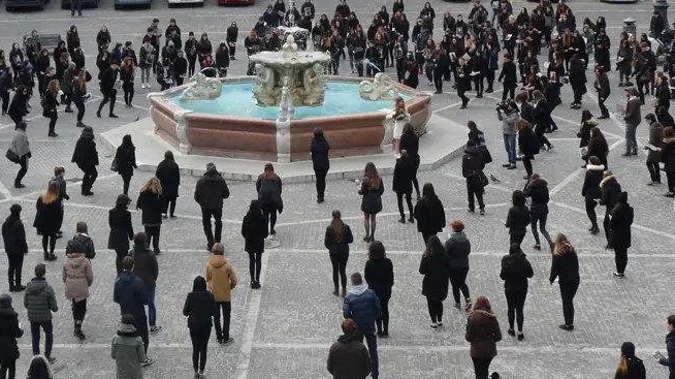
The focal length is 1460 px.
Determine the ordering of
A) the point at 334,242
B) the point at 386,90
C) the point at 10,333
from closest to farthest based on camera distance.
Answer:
the point at 10,333 < the point at 334,242 < the point at 386,90

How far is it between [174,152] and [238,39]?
1634cm

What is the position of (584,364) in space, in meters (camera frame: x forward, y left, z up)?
(16.64, -2.81, -1.98)

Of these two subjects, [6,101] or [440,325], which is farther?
[6,101]

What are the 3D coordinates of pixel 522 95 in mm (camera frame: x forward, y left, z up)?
(26115, -3313, 1680)

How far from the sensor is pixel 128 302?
16.4 metres

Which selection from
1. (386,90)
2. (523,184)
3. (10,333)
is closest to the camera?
(10,333)

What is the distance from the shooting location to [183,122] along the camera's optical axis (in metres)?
27.1

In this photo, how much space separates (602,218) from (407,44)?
56.2ft

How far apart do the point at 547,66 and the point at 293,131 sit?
25.5 feet

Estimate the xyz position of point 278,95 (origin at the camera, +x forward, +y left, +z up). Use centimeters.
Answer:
(2949, 120, 190)

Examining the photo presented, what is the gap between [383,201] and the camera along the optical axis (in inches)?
965

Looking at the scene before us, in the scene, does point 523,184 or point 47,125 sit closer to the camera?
point 523,184

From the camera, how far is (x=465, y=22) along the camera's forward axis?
43108 mm

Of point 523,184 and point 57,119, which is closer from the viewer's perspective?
point 523,184

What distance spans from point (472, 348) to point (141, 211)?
6676 mm

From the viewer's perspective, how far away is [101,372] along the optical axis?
16547 mm

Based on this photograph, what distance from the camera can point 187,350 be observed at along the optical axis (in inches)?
676

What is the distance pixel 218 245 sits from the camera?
55.7 feet

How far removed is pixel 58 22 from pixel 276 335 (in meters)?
31.8

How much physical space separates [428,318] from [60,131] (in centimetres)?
1382

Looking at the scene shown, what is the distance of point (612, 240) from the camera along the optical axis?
64.6ft

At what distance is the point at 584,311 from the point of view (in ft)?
60.7
